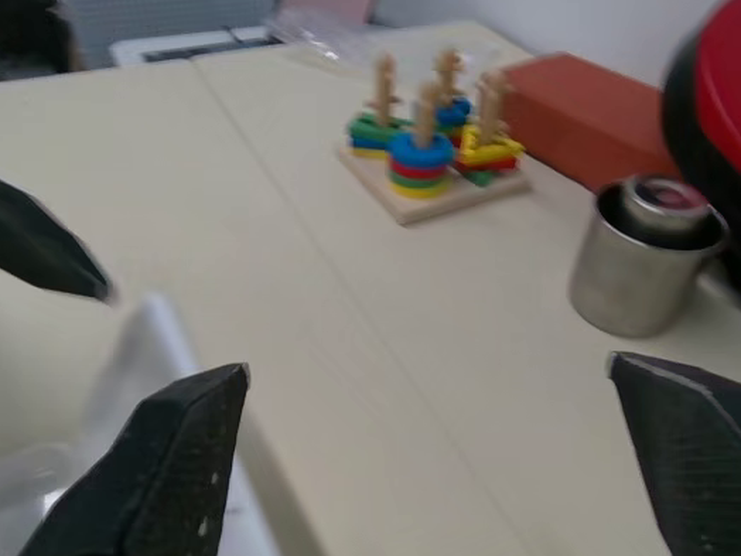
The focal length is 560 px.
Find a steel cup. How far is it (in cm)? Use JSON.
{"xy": [639, 258], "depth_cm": 31.9}
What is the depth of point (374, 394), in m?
0.313
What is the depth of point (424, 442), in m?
0.294
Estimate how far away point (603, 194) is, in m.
0.334
